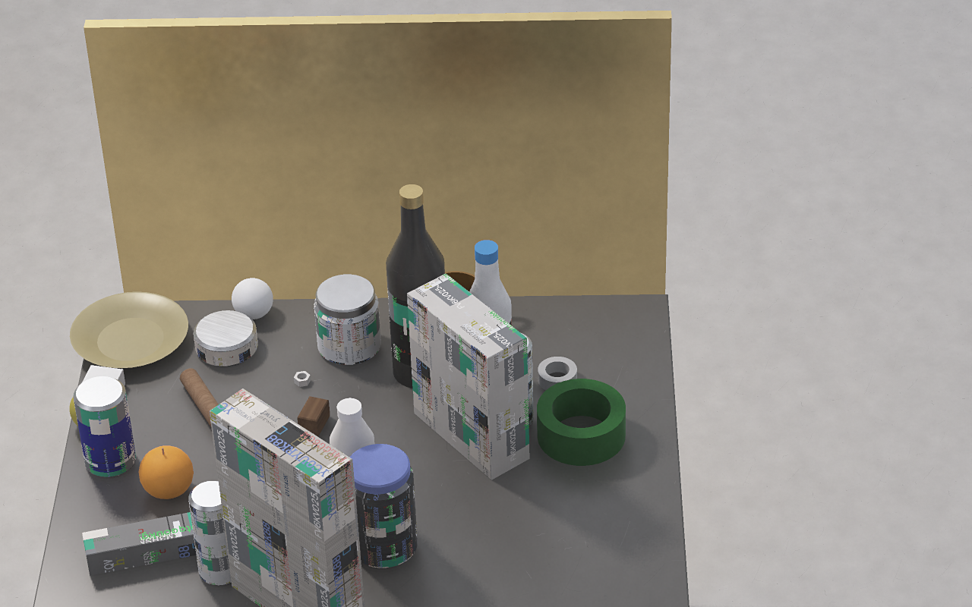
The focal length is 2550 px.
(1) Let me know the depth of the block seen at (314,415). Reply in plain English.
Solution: I'd estimate 3.31 m.
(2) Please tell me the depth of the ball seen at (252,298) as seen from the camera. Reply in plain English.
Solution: About 3.47 m from the camera.
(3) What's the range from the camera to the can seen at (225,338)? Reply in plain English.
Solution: About 3.43 m from the camera.
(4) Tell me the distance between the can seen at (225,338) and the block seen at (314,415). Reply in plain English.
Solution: Roughly 0.20 m.
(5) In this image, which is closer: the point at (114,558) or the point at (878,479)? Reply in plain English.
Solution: That's the point at (114,558).
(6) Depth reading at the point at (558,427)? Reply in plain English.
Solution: Maybe 3.26 m.
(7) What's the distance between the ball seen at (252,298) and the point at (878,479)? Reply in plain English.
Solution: That's roughly 1.49 m.
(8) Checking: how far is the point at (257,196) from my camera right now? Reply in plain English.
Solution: The point at (257,196) sits about 3.74 m away.
